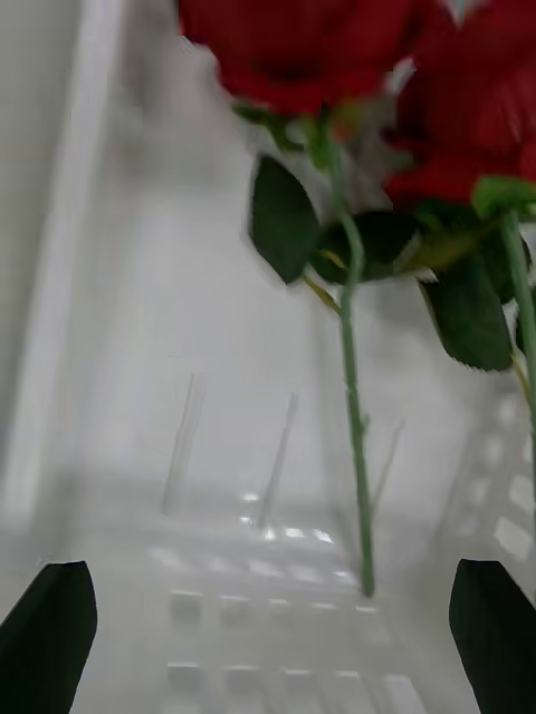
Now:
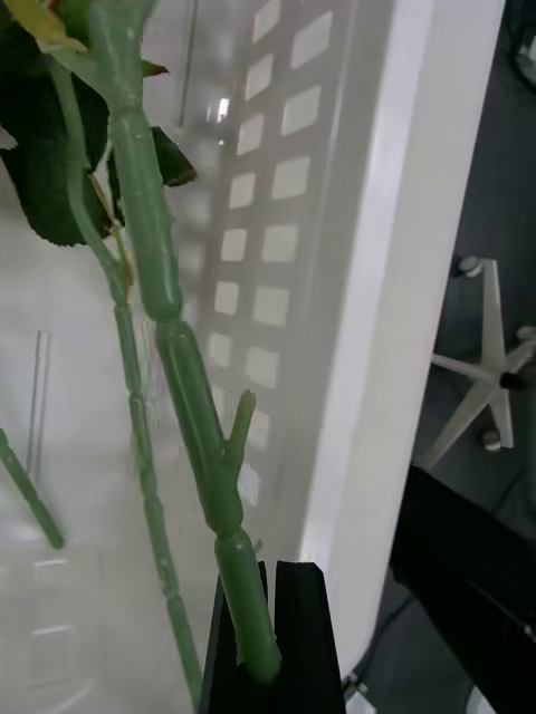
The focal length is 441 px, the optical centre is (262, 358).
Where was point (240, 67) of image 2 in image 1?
out of view
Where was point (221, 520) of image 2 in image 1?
moved
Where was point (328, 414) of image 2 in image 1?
out of view
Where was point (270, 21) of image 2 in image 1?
out of view
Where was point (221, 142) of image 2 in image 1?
out of view
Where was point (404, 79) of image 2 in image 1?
out of view
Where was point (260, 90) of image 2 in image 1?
out of view
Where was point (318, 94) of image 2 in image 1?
out of view
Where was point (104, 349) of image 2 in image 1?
[442, 442]
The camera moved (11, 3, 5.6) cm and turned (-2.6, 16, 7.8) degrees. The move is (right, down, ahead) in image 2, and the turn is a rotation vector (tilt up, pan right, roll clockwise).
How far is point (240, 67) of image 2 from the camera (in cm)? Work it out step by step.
Same point in image 1: out of view, so can't triangulate
Estimated depth ≈ 20.8 cm
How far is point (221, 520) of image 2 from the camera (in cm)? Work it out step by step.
Same point in image 1: it moved, so can't triangulate
Estimated depth ≈ 7.4 cm
